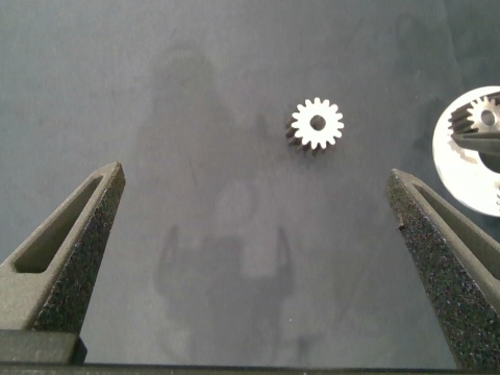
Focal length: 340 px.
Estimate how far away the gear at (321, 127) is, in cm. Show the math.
Real size ≈ 4.8 cm
Edges: (291, 120), (340, 132)
Apparent size = √((340 - 291)² + (132 - 120)²) = 50 px
Depth = focal length × real size / apparent size = 340 × 4.8 / 50 = 32.6 cm
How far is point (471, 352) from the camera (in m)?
0.079
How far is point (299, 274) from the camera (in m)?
0.335
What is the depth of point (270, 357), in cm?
32.6
